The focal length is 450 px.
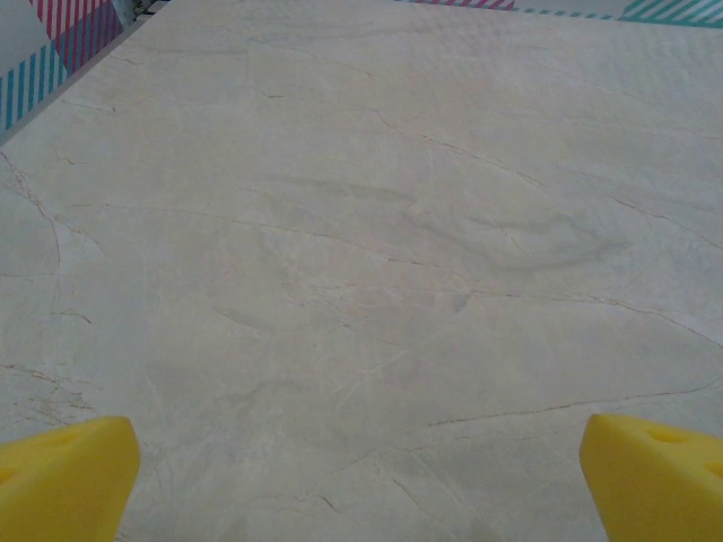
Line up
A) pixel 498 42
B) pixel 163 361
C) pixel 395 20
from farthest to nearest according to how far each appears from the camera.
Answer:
pixel 395 20 → pixel 498 42 → pixel 163 361

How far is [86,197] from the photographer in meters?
0.218

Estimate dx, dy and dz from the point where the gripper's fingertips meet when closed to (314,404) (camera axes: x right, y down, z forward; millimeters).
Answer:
(-15, 11, 60)

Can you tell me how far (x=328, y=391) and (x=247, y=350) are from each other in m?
0.035

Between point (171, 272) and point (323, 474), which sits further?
point (171, 272)

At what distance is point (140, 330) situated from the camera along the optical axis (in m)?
0.172

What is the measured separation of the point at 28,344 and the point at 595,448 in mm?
190

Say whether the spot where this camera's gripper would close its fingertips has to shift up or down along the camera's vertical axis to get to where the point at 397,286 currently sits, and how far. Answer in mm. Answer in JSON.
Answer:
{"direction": "up", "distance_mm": 29}

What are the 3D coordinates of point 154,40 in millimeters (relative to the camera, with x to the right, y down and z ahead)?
(-147, -170, 322)

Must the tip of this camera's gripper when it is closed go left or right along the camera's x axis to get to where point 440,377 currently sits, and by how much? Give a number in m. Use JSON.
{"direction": "right", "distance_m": 0.030}

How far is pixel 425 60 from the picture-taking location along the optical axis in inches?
11.84

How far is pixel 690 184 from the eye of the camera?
22.2 cm

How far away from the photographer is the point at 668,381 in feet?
0.517

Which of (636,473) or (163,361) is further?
(163,361)

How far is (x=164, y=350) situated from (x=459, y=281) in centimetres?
11.9

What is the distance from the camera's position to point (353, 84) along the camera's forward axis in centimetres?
28.2

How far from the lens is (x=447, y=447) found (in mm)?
144

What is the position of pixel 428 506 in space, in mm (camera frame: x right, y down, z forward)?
(22, 71, 133)

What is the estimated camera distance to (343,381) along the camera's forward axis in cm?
15.8

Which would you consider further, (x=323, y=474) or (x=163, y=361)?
(x=163, y=361)

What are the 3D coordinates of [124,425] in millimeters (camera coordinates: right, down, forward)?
(-47, 31, 90)

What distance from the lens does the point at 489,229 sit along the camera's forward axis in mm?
204

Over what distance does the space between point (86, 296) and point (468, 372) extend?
0.155 m

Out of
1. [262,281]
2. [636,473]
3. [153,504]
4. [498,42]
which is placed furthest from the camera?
[498,42]

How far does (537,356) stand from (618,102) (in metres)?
0.195

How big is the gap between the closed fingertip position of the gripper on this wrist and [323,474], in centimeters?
5.5

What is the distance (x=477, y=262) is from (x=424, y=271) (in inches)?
0.94
